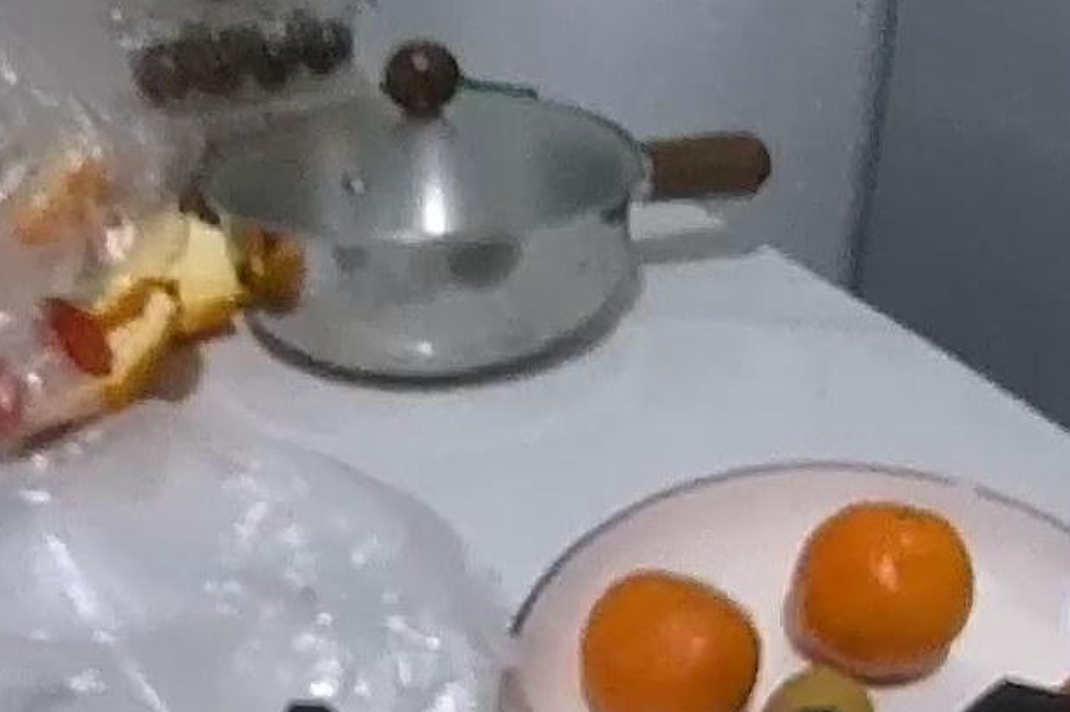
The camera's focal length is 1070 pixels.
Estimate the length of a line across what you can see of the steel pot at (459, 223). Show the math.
True size ≈ 11.9 cm
Edges: (432, 45), (555, 347)
Size in pixels = sqrt((555 - 432)^2 + (347 - 45)^2) = 326 px
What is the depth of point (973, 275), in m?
0.571
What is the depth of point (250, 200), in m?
0.354
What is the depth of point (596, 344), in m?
0.402
